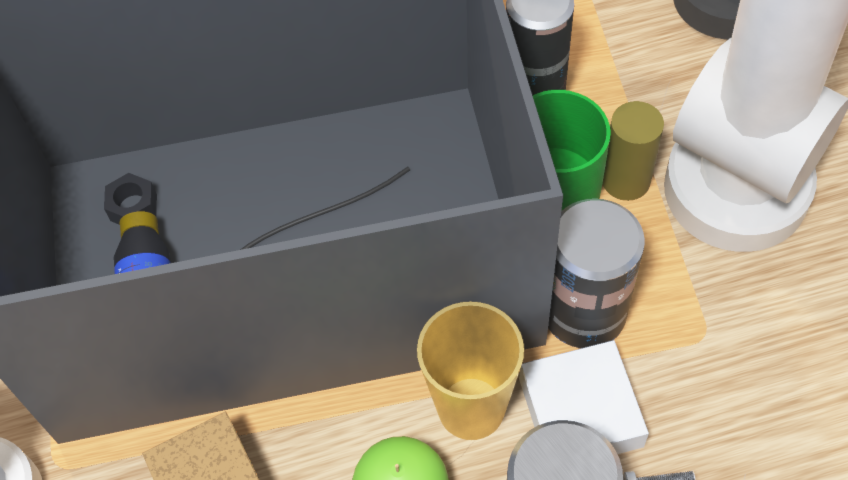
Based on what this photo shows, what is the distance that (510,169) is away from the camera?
35.09 inches

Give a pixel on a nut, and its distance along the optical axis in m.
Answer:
(125, 191), 0.999 m

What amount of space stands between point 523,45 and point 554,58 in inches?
1.18

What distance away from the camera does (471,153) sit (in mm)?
1015

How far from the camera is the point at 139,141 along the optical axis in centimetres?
102.0

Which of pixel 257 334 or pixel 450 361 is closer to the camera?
pixel 257 334

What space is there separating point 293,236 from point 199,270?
258 millimetres

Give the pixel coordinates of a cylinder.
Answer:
[632,150]

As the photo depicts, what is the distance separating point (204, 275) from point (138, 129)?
31.6 cm

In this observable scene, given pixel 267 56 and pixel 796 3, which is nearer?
pixel 796 3

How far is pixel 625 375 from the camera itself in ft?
2.883

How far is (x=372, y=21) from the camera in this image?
37.32 inches

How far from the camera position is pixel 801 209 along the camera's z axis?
93.9 centimetres

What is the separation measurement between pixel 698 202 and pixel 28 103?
1.768 feet

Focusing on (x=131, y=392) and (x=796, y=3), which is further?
(x=131, y=392)

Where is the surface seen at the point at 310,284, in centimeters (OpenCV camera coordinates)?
(-7.3, 2.9, 76.8)

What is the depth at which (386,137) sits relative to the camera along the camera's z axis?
1.026 metres

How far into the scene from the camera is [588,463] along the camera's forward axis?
76.4cm

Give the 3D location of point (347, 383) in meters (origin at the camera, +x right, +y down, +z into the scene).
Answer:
(-0.059, 0.110, 0.913)
